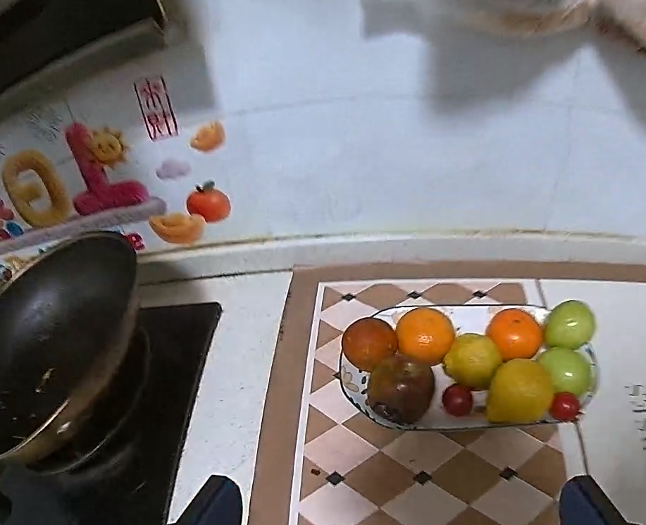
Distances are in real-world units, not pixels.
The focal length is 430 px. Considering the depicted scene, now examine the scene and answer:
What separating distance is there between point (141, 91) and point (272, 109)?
16.3 cm

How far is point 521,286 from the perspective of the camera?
522mm

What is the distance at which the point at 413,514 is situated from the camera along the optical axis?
12.99 inches

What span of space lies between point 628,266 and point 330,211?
17.33 inches

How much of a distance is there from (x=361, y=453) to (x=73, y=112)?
53.7cm

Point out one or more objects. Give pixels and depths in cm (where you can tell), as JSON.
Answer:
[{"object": "dark red apple", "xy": [401, 388], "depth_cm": 36.7}, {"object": "white plate", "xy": [537, 420]}, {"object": "tilted black pan", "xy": [44, 344], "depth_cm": 48.7}]

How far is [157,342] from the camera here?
0.543 metres

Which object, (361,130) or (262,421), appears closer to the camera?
(262,421)

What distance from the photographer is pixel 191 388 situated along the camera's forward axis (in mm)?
476

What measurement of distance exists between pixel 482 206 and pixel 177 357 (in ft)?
1.410

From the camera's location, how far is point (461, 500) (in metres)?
0.332

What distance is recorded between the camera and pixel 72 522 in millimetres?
363

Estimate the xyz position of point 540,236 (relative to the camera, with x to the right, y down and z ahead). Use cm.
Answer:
(28.7, -4.5, 52.9)

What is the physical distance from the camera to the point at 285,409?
0.439 meters

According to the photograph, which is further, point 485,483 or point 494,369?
point 494,369

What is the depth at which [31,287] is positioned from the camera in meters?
0.502

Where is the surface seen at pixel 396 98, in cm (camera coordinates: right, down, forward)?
(7.2, -18.2, 44.6)
